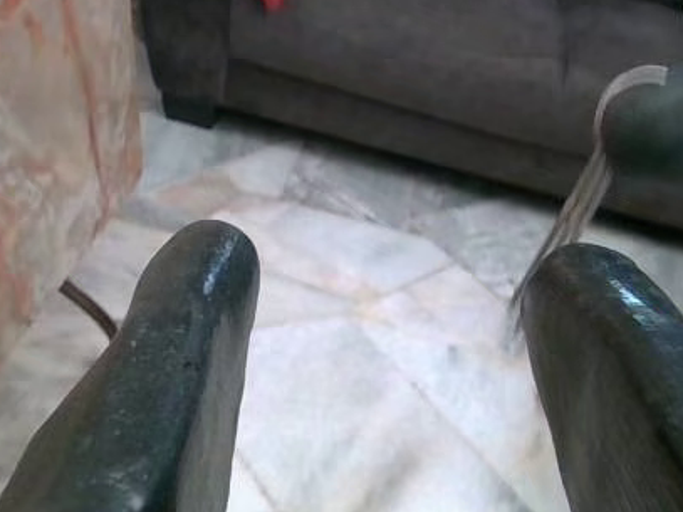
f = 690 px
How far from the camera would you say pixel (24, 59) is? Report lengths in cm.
Maybe 68 centimetres.

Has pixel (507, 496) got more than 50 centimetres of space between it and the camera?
yes

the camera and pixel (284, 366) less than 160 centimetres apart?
yes

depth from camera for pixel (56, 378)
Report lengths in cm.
99 centimetres or so.

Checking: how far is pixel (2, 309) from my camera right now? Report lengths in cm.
It's about 73 centimetres away.

